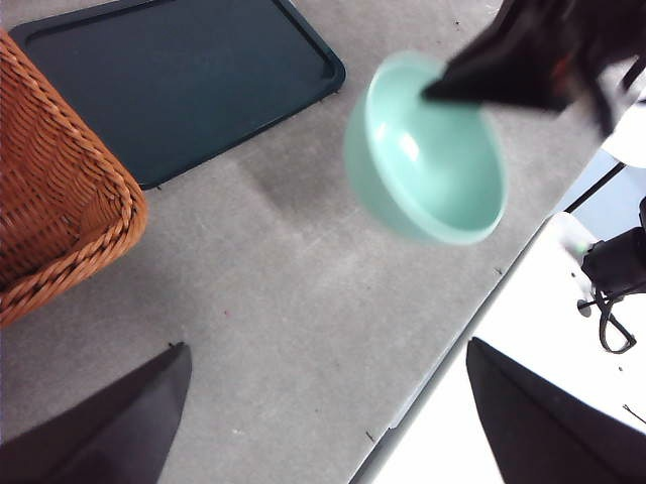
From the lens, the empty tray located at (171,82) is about 39.6 centimeters away.
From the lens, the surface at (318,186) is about 41.9 centimeters away.
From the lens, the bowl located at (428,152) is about 36.7 centimeters away.
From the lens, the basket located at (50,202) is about 30.9 centimeters away.
